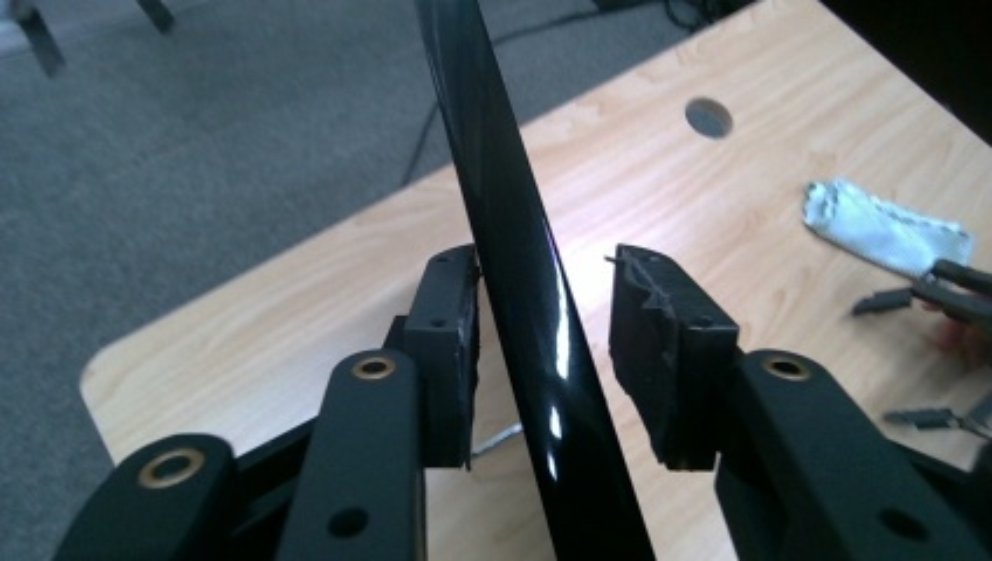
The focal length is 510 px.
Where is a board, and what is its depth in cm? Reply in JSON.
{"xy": [534, 316], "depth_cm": 9.0}
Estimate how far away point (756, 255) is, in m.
0.433
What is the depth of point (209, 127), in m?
1.133
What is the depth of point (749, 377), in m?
0.070
